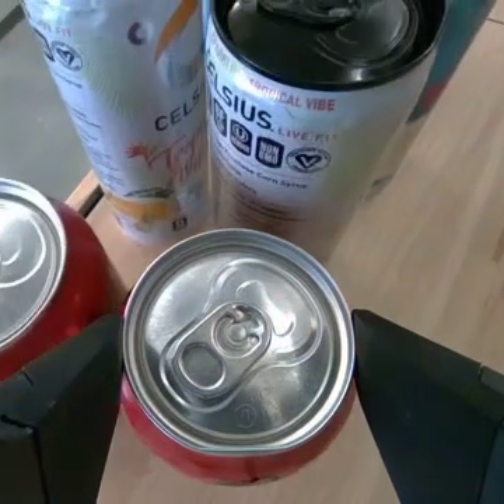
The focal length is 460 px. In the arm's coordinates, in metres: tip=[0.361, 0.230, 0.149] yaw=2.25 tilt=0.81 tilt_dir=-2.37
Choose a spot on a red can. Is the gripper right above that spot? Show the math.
Red can: at (235, 349)
Where the gripper would land: (239, 335)
Error right in the picture: about -0.001 m
Error up in the picture: about -0.006 m
Picture right, in the arm's axes = (cos(yaw), sin(yaw)) = (cos(2.25), sin(2.25)) = (-0.628, 0.778)
Picture up, in the arm's axes = (-sin(yaw), cos(yaw)) = (-0.778, -0.628)
Move = error right * picture right + error up * picture up = -0.001 * (-0.628, 0.778) + (-0.006) * (-0.778, -0.628) = (0.005, 0.003) m
Goal = tip + move = (0.361, 0.230) + (0.005, 0.003) = (0.366, 0.233) m
Length of the move = sqrt(0.005^2 + 0.003^2) = 0.006 m
Lined up (within 0.02 m)? 0.006 < 0.02, so yes
